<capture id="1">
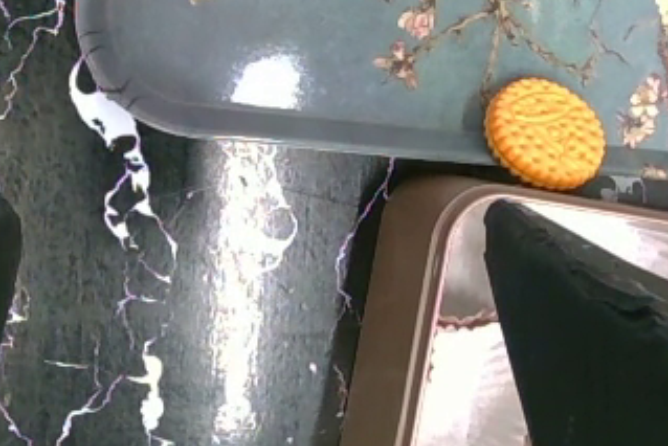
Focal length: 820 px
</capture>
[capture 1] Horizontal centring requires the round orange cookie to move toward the left.
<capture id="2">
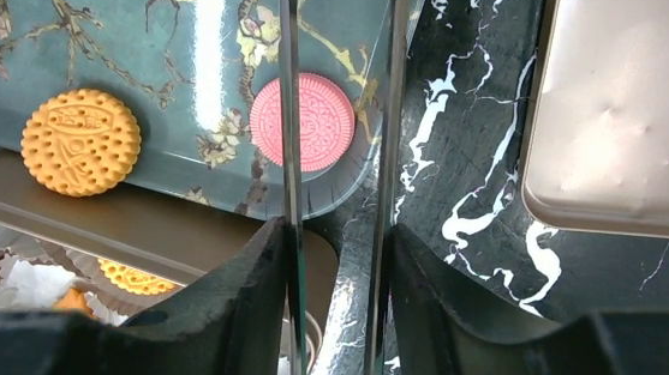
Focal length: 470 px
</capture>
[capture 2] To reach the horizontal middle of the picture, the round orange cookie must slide right.
